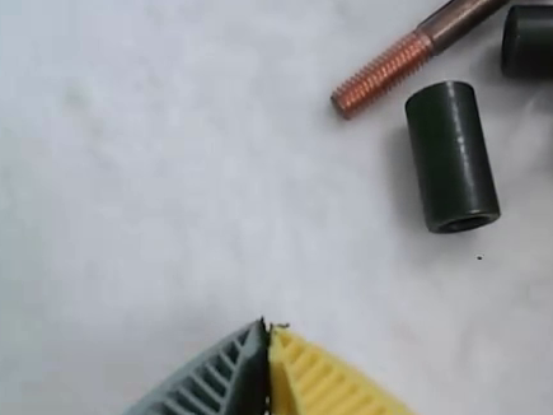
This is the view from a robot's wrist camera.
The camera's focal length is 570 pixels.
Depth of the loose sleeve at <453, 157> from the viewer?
0.139 meters
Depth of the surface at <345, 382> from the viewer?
0.107 meters
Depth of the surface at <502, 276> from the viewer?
0.143 meters
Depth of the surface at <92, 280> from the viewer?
0.166 meters
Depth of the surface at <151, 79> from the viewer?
0.183 meters
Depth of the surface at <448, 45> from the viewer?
0.156 meters
